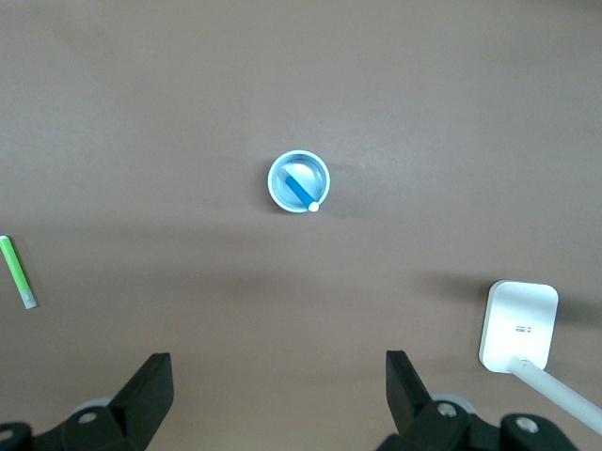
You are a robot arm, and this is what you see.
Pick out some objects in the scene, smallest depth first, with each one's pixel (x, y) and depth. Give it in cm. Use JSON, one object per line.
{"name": "blue marker", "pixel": [307, 199], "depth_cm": 51.9}
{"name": "light blue cup", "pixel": [298, 181], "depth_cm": 60.9}
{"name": "green marker", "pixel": [7, 247], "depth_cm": 61.2}
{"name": "white plastic device", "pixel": [518, 328], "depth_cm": 64.0}

